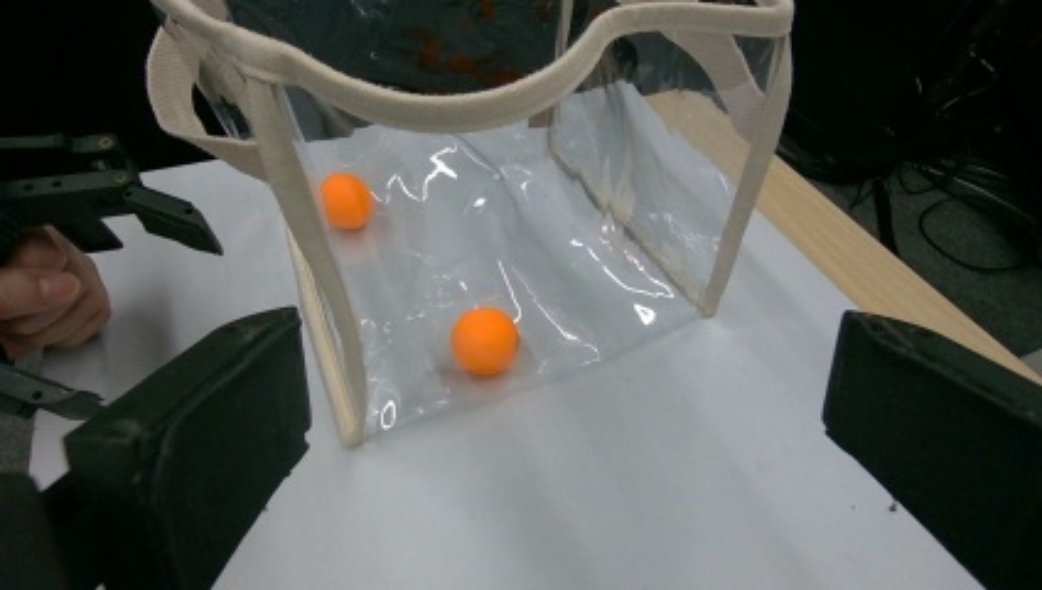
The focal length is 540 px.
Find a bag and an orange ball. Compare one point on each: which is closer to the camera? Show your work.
Bag: pixel (551, 129), depth ≈ 44.5 cm
Orange ball: pixel (487, 338), depth ≈ 29.4 cm
Depths: 29.4 < 44.5
Closer to the camera: orange ball
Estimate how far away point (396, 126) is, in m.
0.137
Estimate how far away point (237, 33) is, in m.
0.139
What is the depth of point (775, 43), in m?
0.199
